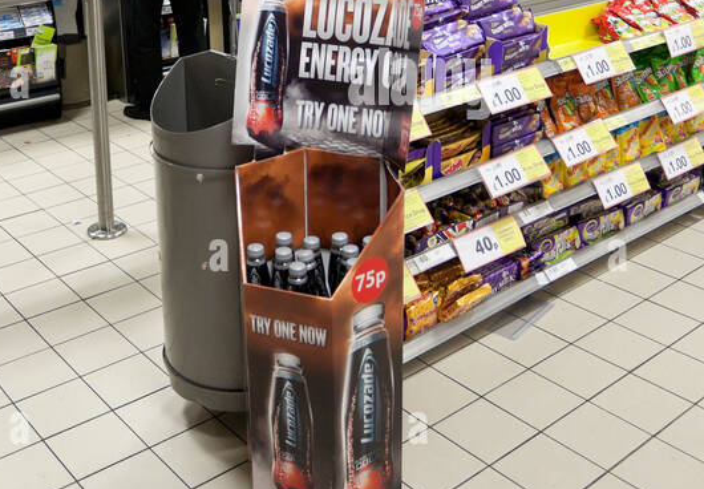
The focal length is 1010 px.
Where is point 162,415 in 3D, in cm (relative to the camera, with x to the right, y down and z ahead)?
(-61, 55, 341)

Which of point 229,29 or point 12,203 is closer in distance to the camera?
point 12,203

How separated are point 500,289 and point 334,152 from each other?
136 cm

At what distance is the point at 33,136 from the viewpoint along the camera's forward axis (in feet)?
20.4

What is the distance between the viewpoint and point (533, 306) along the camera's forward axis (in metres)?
4.00

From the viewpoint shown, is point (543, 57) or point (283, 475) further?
point (543, 57)

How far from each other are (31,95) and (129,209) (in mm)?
1716

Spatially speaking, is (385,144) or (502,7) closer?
(385,144)

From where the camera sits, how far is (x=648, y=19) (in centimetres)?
406

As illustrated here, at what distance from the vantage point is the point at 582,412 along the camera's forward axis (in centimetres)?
332

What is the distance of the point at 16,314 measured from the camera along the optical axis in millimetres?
4080

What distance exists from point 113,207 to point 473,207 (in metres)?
1.99

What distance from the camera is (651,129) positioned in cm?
431

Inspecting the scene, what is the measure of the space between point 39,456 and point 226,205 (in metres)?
1.01

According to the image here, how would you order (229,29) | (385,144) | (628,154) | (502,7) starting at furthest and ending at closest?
1. (229,29)
2. (628,154)
3. (502,7)
4. (385,144)

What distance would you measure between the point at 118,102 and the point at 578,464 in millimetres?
4751

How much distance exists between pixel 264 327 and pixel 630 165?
7.06ft

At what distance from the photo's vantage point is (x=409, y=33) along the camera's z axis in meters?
2.44

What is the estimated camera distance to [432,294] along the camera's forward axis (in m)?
3.48

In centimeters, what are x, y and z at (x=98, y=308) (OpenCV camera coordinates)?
(-99, 24, 411)

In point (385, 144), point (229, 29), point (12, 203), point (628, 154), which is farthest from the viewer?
point (229, 29)

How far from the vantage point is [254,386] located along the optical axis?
2.66 meters

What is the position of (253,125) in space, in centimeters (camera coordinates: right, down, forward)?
(-26, -32, 265)
